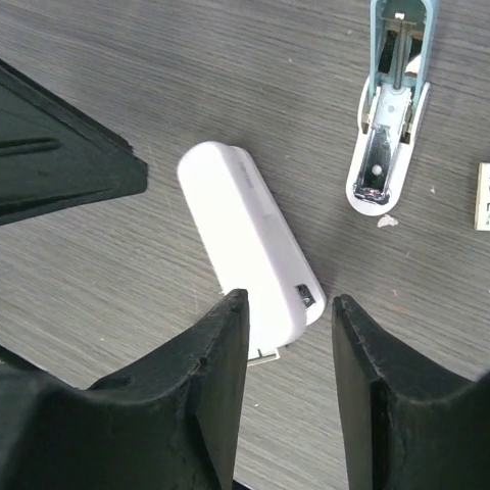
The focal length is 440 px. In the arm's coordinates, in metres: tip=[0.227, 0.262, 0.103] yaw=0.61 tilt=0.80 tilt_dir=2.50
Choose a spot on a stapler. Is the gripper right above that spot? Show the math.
Stapler: pixel (371, 199)
Going straight down, the gripper lands at: (344, 263)
Gap right in the picture ≈ 0.015 m
Gap up in the picture ≈ 0.034 m
Picture right, in the arm's axes = (cos(yaw), sin(yaw)) = (cos(0.61), sin(0.61)) = (0.820, 0.573)
Picture up, in the arm's axes = (-sin(yaw), cos(yaw)) = (-0.573, 0.820)
Move = gap right × picture right + gap up × picture up = 0.015 × (0.820, 0.573) + 0.034 × (-0.573, 0.820) = (-0.007, 0.036) m
Goal = tip + move = (0.227, 0.262) + (-0.007, 0.036) = (0.220, 0.298) m
Distance to move = √((-0.007)² + 0.036²) = 0.037 m
Lined up (within 0.02 m)? 0.037 ≥ 0.02, so no
